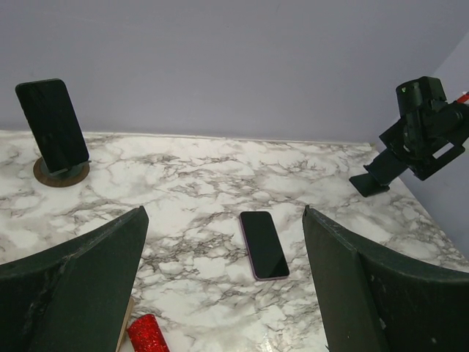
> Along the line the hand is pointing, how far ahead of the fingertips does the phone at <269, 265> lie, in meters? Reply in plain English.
Projected onto the approach axis, the distance from the fingertips to the phone at <269, 265> comes to 0.136 m.
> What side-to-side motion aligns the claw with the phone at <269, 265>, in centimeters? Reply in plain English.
I need to move sideways to line up with the phone at <269, 265>, and the move is 6.7 cm right.
